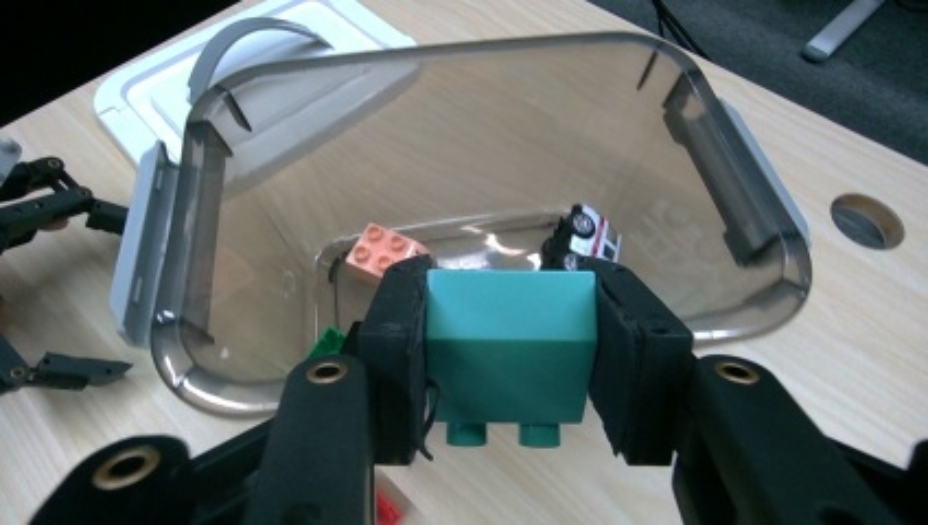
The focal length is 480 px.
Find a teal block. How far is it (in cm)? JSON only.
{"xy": [508, 340], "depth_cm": 8.8}
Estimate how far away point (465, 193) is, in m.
0.323
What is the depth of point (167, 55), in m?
0.402
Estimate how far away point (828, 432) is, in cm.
27.2
